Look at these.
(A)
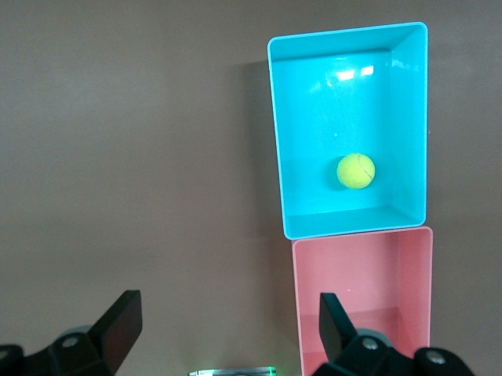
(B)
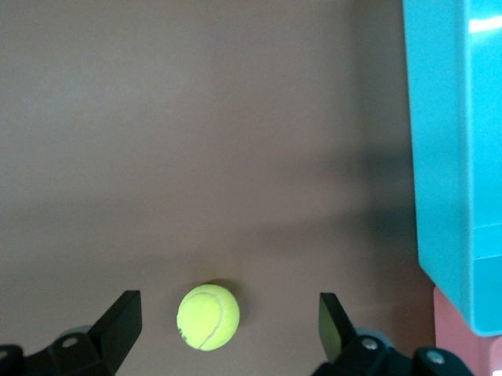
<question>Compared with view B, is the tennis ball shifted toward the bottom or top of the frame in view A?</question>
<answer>top</answer>
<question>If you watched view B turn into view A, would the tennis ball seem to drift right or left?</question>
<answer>right</answer>
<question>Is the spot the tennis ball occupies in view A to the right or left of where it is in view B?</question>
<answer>right</answer>
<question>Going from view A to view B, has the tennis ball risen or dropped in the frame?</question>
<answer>dropped</answer>
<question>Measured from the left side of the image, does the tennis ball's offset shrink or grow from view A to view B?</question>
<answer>shrink</answer>
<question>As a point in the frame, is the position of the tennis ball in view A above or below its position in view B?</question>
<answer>above</answer>
